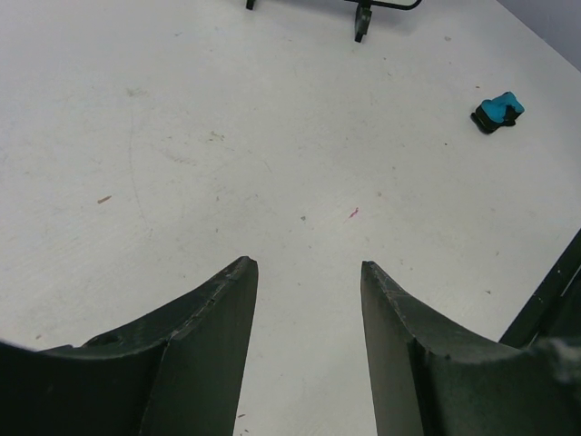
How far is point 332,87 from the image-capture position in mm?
489

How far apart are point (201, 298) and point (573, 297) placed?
0.471m

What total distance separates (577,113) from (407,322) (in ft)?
2.177

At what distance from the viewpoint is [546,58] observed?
615 millimetres

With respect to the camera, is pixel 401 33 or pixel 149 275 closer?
pixel 149 275

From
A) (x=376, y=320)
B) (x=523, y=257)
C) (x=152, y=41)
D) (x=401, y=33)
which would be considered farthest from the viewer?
(x=401, y=33)

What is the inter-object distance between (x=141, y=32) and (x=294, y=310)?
364mm

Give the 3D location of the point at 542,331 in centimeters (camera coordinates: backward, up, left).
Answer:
(-39.5, -12.1, -26.8)

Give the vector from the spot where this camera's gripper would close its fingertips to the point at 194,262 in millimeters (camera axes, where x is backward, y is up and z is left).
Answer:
(-211, -21, 92)

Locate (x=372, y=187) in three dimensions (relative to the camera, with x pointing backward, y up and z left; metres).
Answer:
(-0.433, 0.034, -0.092)

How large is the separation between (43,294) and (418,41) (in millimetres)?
556

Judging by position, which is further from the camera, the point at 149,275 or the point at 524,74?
the point at 524,74

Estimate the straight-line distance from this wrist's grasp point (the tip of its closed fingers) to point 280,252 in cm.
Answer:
23.0

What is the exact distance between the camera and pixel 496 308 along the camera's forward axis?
39.5 cm

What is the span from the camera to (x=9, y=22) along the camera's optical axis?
0.439m

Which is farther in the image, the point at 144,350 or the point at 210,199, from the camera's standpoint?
the point at 210,199

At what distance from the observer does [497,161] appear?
48.9cm

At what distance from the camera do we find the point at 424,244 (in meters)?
0.413

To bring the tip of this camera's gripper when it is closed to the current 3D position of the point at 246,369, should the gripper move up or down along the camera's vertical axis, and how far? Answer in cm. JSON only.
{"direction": "down", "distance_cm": 10.7}

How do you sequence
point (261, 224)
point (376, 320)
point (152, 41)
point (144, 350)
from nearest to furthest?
point (144, 350) < point (376, 320) < point (261, 224) < point (152, 41)

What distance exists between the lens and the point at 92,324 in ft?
1.057

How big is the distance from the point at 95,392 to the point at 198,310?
0.043 meters

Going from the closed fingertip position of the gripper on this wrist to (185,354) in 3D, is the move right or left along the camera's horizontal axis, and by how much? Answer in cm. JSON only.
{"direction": "left", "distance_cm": 2.6}

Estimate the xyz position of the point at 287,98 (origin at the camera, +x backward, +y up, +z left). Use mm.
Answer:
(-467, 141, 3)

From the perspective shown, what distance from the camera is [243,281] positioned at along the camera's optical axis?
0.128m

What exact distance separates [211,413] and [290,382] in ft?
0.831

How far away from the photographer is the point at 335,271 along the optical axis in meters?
0.380
